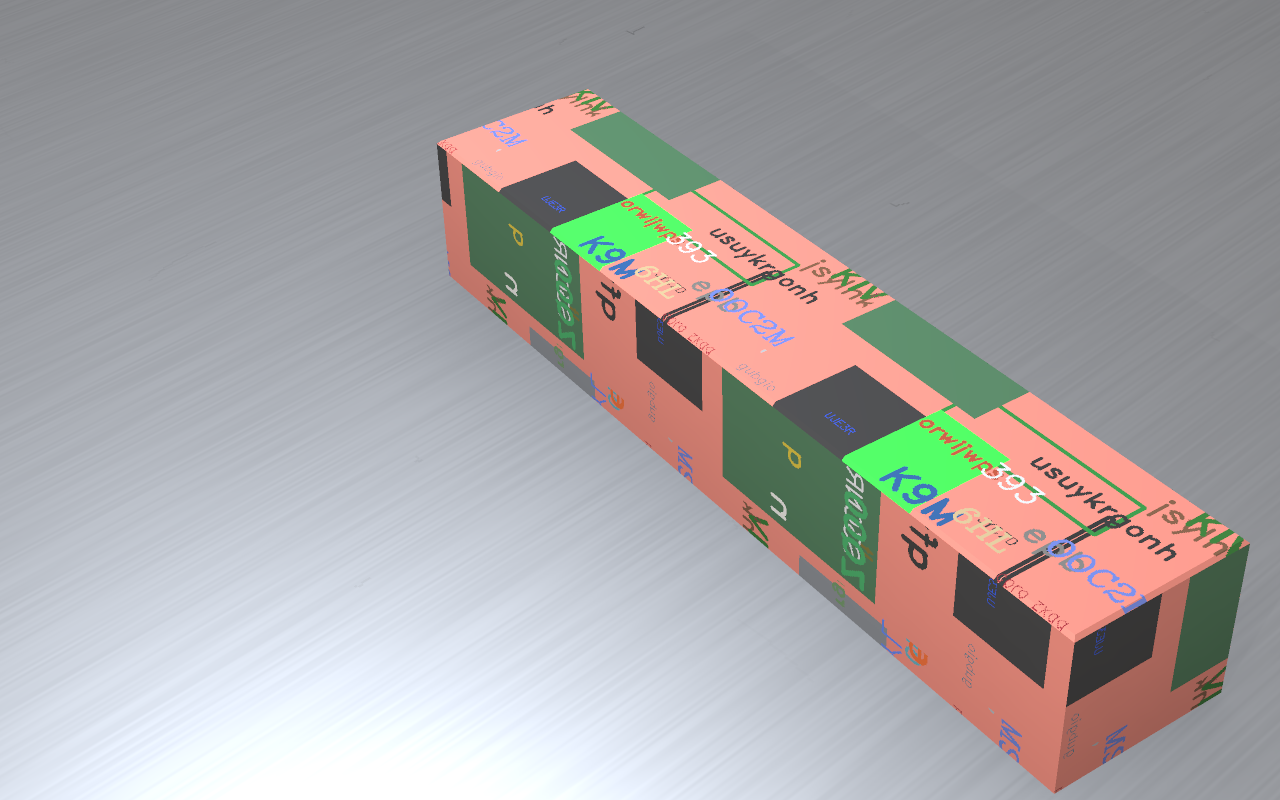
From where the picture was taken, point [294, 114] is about 0.579 m away.
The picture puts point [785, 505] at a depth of 0.416 m.
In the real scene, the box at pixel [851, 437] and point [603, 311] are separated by 0.076 m, point to point.
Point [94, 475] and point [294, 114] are 0.158 m apart.
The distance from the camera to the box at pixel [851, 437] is 0.397 m.
